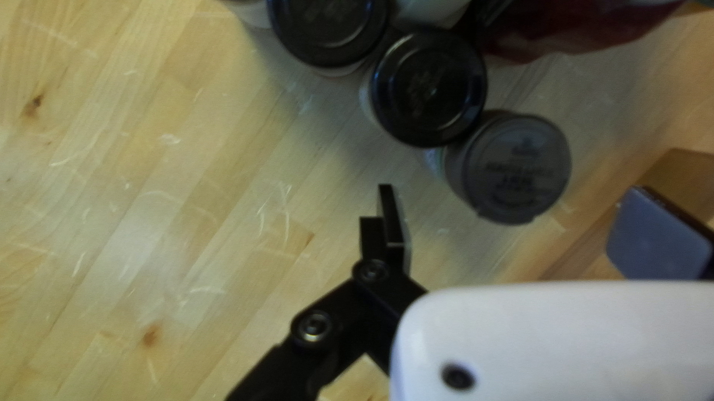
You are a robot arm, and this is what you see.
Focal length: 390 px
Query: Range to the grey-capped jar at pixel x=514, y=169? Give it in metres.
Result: The depth is 0.149 m.
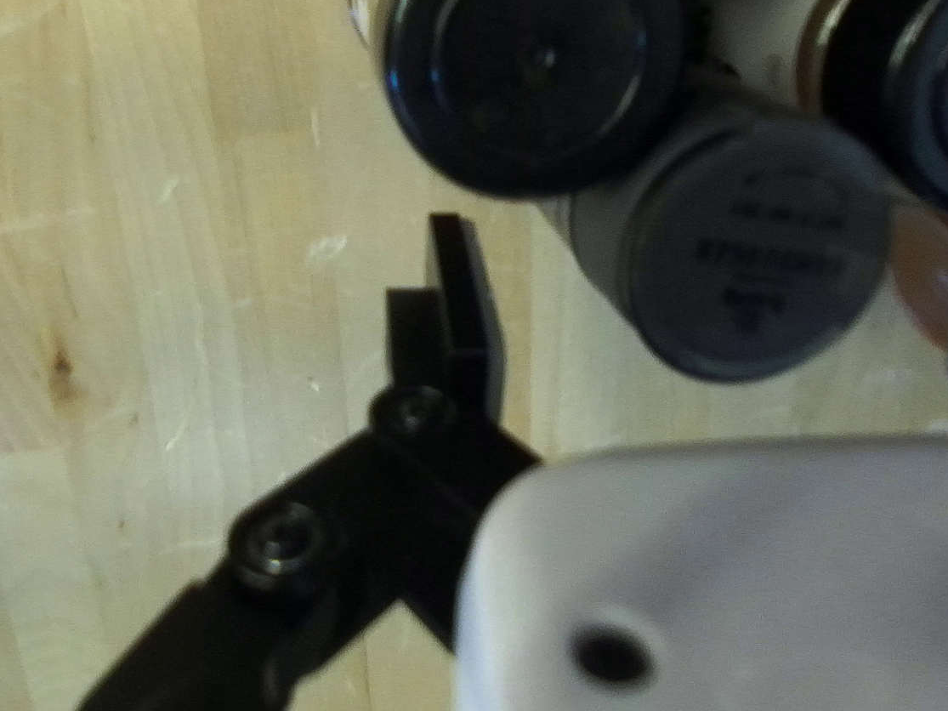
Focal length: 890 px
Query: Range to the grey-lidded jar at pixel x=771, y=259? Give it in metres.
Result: The depth is 0.135 m.
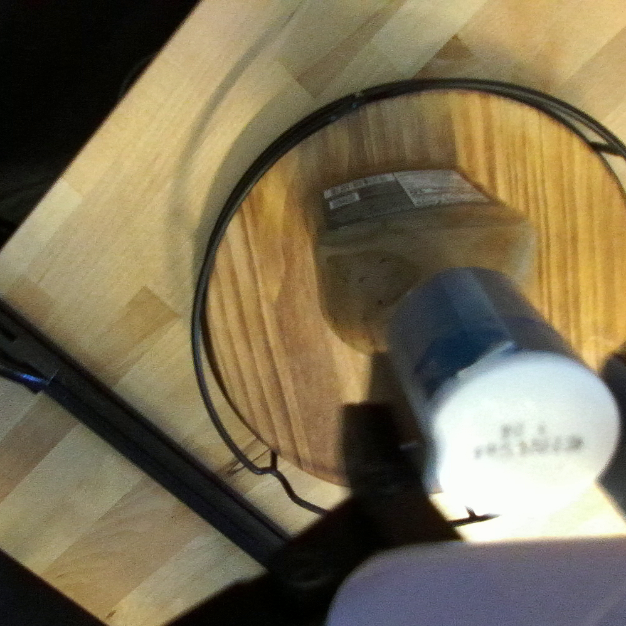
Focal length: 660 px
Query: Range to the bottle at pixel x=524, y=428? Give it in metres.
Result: The depth is 0.137 m.
